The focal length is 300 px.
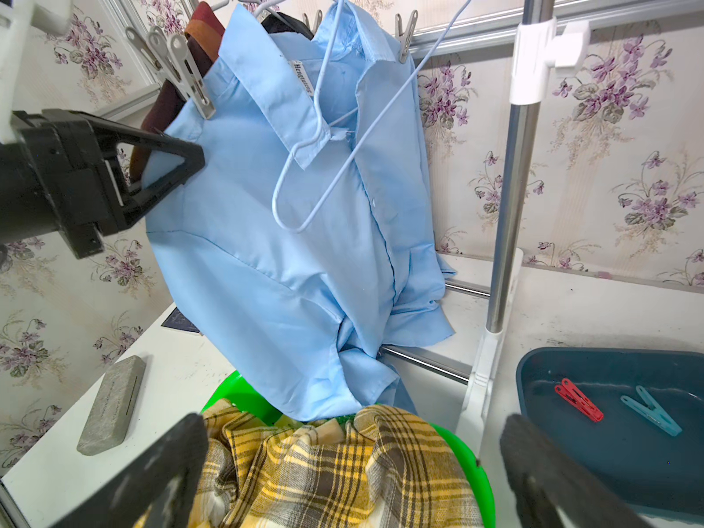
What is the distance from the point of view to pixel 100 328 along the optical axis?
686 mm

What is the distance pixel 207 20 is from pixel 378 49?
0.176m

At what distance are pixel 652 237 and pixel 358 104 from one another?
0.539m

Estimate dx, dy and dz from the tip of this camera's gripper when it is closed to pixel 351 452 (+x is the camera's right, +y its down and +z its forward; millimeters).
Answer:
(0, 133, 214)

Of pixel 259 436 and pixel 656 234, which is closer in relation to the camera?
pixel 259 436

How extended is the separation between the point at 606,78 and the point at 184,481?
0.596 meters

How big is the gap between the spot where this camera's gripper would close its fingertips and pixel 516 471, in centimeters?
4.7

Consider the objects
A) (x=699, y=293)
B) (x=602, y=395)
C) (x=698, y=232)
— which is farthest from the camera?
(x=699, y=293)

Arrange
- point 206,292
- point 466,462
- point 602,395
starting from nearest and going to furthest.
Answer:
point 206,292
point 466,462
point 602,395

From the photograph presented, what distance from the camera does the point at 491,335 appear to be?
450 mm

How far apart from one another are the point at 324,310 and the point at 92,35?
0.736 metres

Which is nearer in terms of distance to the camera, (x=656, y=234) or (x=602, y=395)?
(x=602, y=395)

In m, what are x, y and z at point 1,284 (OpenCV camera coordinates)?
(-0.651, 0.036, 0.543)

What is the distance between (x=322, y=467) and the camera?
308 mm

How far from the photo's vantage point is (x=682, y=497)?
32.7 cm

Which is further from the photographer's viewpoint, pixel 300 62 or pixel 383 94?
pixel 383 94

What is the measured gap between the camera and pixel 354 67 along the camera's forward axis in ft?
1.170

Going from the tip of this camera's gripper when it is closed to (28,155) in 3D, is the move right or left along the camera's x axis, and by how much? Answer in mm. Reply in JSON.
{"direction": "left", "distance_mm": 172}

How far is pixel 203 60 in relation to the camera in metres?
0.270

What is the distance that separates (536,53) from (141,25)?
32.12 inches

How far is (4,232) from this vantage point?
0.163 meters

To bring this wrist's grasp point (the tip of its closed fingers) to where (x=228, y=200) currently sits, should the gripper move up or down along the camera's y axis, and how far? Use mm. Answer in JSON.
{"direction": "up", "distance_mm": 104}

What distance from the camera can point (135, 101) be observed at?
26.05 inches

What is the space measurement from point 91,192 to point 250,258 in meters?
0.130

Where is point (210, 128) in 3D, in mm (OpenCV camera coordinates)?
(-119, -106, 246)

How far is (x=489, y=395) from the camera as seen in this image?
16.15 inches

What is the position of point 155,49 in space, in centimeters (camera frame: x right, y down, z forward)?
(-13.6, -13.7, 20.2)
